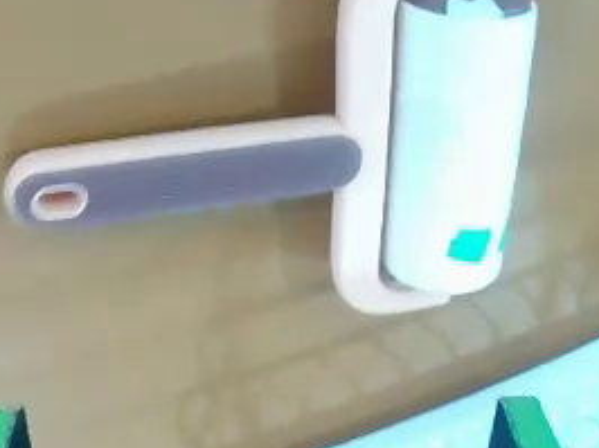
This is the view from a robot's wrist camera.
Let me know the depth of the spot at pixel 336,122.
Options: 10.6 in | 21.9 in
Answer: 10.6 in
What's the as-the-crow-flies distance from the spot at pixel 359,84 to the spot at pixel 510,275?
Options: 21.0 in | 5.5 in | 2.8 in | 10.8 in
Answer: 5.5 in
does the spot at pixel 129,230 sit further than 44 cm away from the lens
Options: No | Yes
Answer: No
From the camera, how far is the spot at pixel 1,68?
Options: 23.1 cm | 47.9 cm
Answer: 23.1 cm
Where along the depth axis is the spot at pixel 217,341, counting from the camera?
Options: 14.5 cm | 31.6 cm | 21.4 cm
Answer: 31.6 cm
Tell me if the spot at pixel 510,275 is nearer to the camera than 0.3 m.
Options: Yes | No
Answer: No
